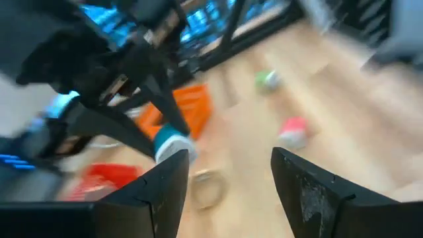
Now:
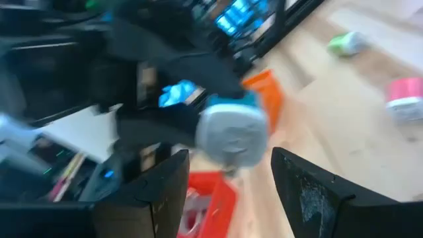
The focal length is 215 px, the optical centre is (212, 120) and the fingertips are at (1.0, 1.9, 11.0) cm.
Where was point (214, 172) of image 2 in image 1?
[134, 166]
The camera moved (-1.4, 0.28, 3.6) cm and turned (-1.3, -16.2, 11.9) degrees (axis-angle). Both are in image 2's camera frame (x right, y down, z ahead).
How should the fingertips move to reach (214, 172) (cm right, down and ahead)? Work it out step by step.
In image 1: (134, 166)
Lens distortion: small
With the camera's turn undone = (134, 166) rotated by (1.3, 16.2, -11.9) degrees = (208, 167)
Parallax in x = 208 - 214 = -6 px, too small to triangulate
Estimated depth ~ 35.5 cm
Right of the camera ~ 0.2 cm
Down from the camera ~ 8.5 cm
From the fingertips = (right, down, depth) - fingertips = (0.2, 8.5, 35.5) - (1.0, 1.9, 11.0) = (-0.8, 6.6, 24.5) cm
If I closed now, would that point be between the fingertips? no
